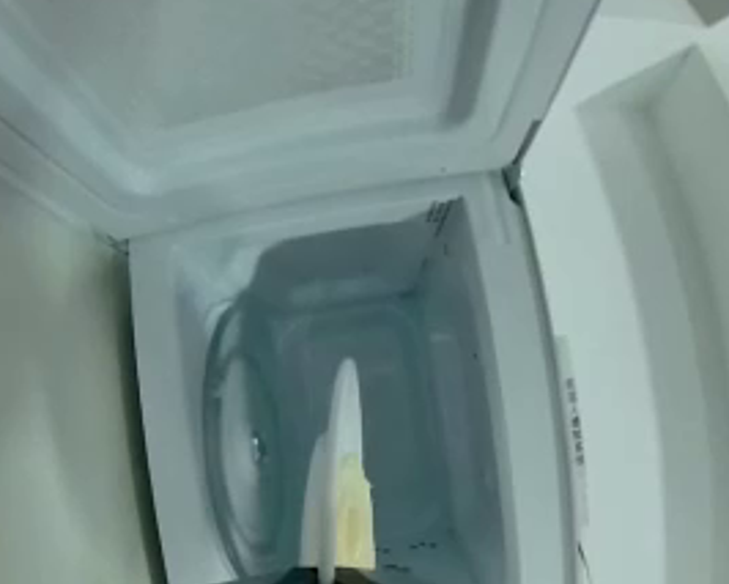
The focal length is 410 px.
I need the actual distance from the spot at pixel [239, 423] to the spot at pixel [201, 94], not the on-screen one. No need to be exact. Write numbers in words.
twenty-four centimetres

Estimate how far the spot at pixel [472, 15] lies from the spot at pixel [681, 248] in the physical scene. No need to be exact. Write numbers in words.
sixty-six centimetres

Which is closer: the spot at pixel [223, 179], the spot at pixel [681, 248]?
the spot at pixel [223, 179]

How far does the camera sit from the spot at pixel [587, 412]? No need to be exact. Write numbers in words.
fifty-four centimetres

Please report how much more distance separates the camera from the spot at pixel [201, 94] than from the spot at pixel [472, 15]. No need to be exact. Write numbers in words.
three centimetres

Find the depth of the spot at pixel [412, 541]. No need to be exact. Write numbers in words.
forty-one centimetres

what depth is the spot at pixel [239, 423] at
No need to be exact. Write numbers in words.
thirty-one centimetres

